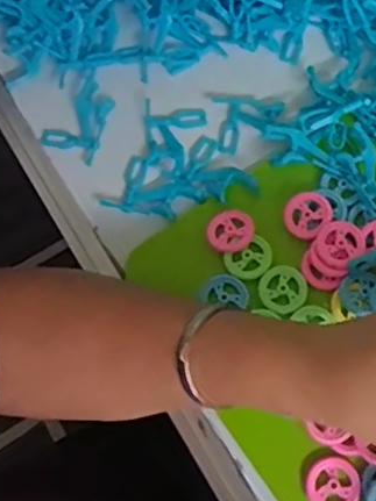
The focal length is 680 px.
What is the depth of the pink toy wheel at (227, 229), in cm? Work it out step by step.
Edges: (205, 231), (254, 231)
Physical size ≈ 3.2 cm
Size in pixels = 254 − 205 = 49 px
Depth = focal length × physical size ÷ size in pixels = 680 × 3.2 ÷ 49 = 44.4 cm
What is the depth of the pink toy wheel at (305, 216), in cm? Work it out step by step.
Edges: (288, 231), (325, 197)
Physical size ≈ 3.3 cm
Size in pixels = √((325 − 288)² + (231 − 197)²) = 50 px
Depth = focal length × physical size ÷ size in pixels = 680 × 3.3 ÷ 50 = 44.9 cm
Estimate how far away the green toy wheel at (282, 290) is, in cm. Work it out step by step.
Edges: (284, 265), (284, 315)
Physical size ≈ 3.2 cm
Size in pixels = 315 − 265 = 50 px
Depth = focal length × physical size ÷ size in pixels = 680 × 3.2 ÷ 50 = 43.5 cm
